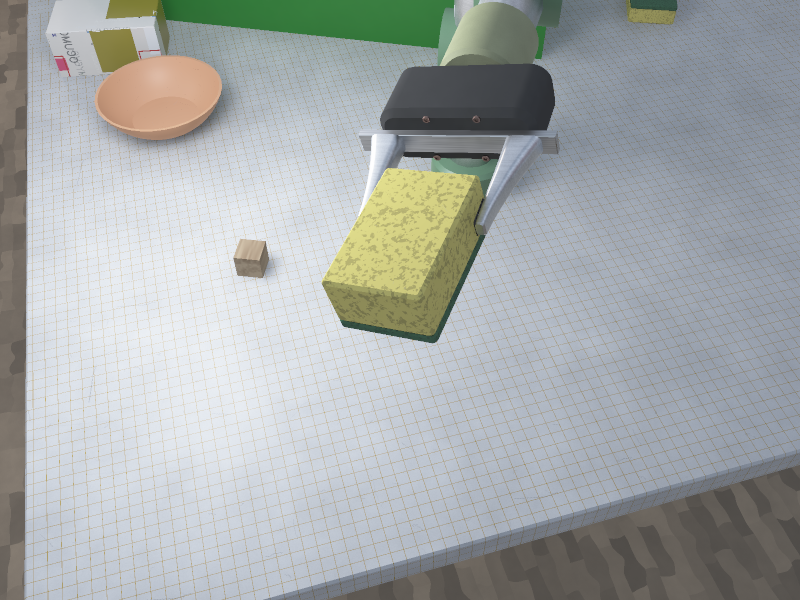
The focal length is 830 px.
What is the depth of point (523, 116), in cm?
50.7
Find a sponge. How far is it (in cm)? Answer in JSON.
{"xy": [407, 254], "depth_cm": 45.1}
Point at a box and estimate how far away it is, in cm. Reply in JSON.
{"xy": [105, 34], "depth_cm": 95.9}
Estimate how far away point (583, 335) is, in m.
0.74
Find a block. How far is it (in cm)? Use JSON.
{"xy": [251, 258], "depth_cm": 77.0}
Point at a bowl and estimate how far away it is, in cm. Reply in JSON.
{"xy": [159, 96], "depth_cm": 96.2}
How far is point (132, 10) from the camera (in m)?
0.98
